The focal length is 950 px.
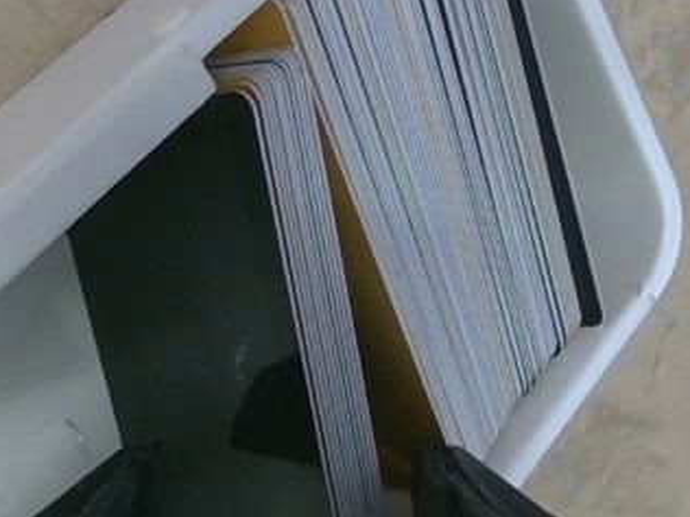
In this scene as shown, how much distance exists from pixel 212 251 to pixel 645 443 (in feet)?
0.677

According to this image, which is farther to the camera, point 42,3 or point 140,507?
point 42,3

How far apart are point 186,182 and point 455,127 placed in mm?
43

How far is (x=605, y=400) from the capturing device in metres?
0.283

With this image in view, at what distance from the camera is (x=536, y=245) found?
164 millimetres

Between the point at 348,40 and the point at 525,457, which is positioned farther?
the point at 525,457

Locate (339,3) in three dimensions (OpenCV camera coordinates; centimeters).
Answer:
(-0.1, -3.5, 13.0)

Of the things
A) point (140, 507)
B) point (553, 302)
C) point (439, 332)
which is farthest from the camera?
point (553, 302)

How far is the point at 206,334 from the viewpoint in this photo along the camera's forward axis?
0.472ft

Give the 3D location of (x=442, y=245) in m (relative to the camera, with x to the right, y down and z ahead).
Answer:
(0.015, -0.002, 0.148)

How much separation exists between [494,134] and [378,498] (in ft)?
0.199

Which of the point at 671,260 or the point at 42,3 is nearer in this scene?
the point at 42,3

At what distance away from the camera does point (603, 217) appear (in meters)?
0.180

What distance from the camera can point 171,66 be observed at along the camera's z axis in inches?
4.41

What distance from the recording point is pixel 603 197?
17.9cm

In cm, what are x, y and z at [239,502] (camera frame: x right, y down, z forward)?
(-1.7, 4.0, 15.5)

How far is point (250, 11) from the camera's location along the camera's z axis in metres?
0.120

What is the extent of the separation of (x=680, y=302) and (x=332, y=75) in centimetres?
20.6

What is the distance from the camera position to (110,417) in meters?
0.174

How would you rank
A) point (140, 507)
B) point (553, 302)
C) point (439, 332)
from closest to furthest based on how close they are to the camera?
point (140, 507) < point (439, 332) < point (553, 302)

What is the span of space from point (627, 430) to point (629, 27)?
120 millimetres

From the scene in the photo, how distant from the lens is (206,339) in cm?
14.5

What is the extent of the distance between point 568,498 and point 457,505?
6.90 inches
